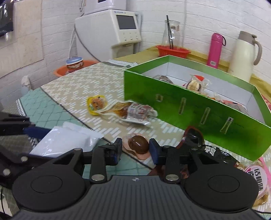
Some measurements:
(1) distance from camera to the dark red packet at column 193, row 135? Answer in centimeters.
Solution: 16.5
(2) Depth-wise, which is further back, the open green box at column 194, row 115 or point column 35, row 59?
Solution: point column 35, row 59
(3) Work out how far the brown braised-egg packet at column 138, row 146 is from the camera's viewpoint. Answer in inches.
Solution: 5.5
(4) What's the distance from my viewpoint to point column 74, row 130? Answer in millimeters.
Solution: 153
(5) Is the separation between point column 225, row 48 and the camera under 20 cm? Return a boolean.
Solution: false
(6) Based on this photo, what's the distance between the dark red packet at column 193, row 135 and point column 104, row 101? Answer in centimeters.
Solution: 16.7
